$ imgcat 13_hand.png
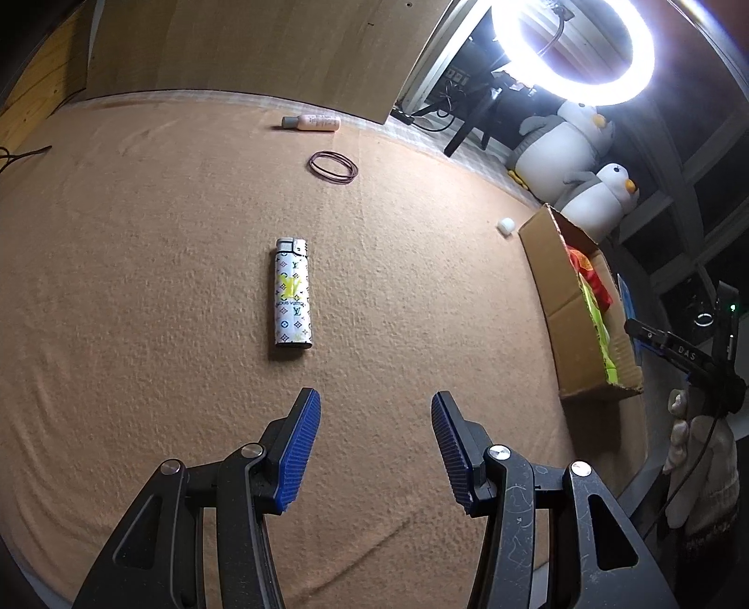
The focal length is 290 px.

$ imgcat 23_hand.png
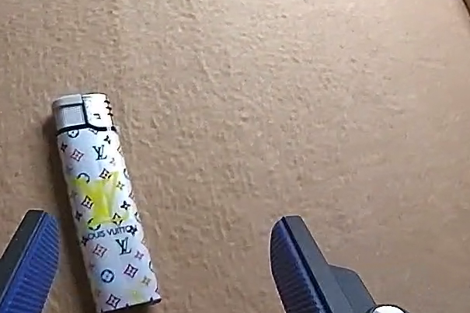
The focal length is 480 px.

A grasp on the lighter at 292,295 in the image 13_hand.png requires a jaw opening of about 0.9 in.
